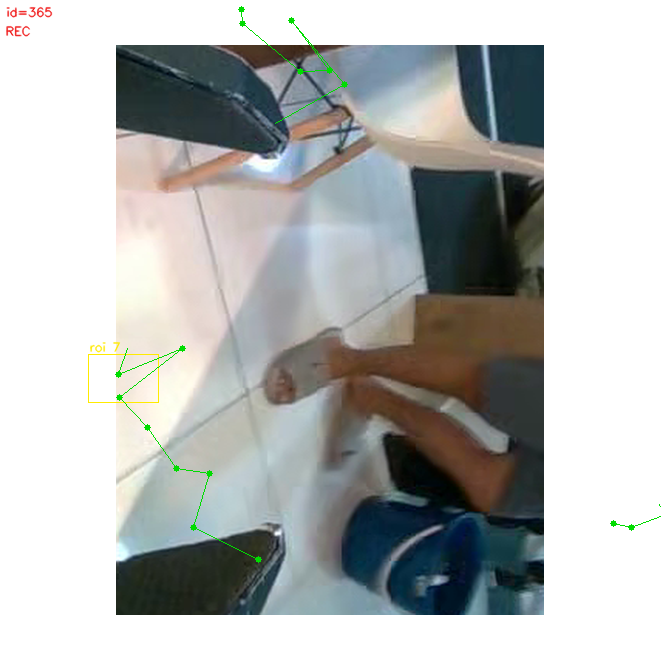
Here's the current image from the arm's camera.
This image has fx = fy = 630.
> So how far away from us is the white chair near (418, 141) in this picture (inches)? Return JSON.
{"answer_in": 34.7}
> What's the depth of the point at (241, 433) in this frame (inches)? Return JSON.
{"answer_in": 52.1}
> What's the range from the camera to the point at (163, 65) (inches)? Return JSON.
{"answer_in": 2.9}
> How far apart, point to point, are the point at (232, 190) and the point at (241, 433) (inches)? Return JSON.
{"answer_in": 19.5}
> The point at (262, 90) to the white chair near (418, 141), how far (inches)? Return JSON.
{"answer_in": 32.7}
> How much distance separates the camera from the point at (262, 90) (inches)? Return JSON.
{"answer_in": 3.8}
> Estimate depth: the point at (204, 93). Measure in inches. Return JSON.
{"answer_in": 3.1}
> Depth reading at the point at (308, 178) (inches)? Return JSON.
{"answer_in": 51.4}
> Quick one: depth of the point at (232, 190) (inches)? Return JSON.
{"answer_in": 48.6}
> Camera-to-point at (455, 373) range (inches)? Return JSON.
{"answer_in": 50.5}
